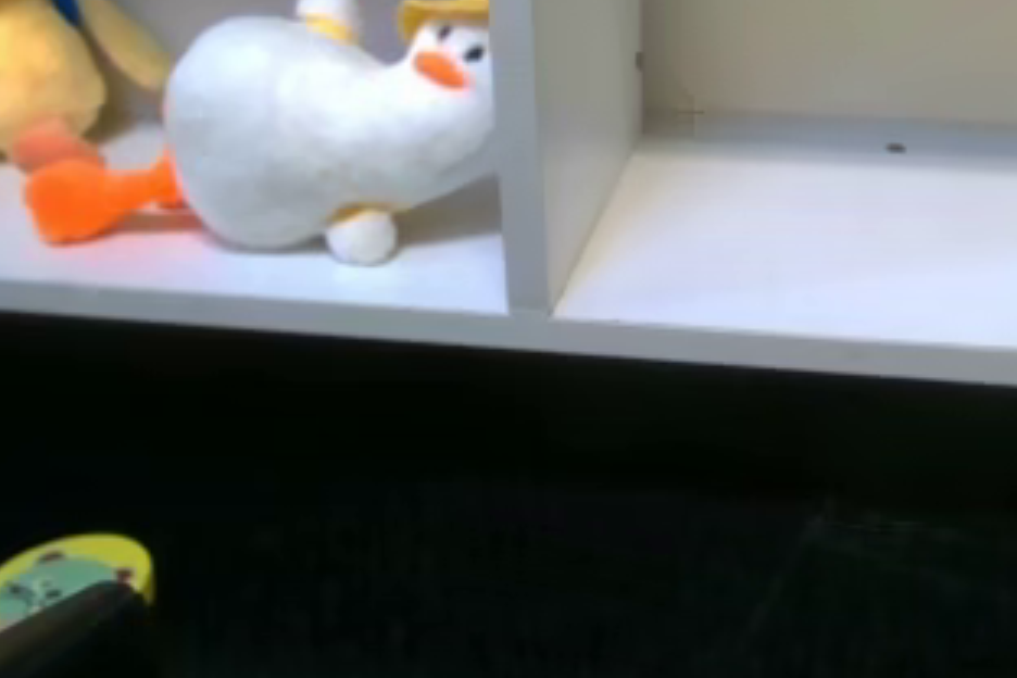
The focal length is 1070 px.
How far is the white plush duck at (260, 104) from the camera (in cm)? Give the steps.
Actual span ≈ 7.4 cm
Opposite edges: (260, 17), (260, 246)
Apparent span = 246 - 17 = 229 px
Distance = focal length * actual span / apparent span = 1070 * 7.4 / 229 = 34.6 cm
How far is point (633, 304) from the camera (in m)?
0.332
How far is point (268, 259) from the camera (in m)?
0.357
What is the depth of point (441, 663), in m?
0.317
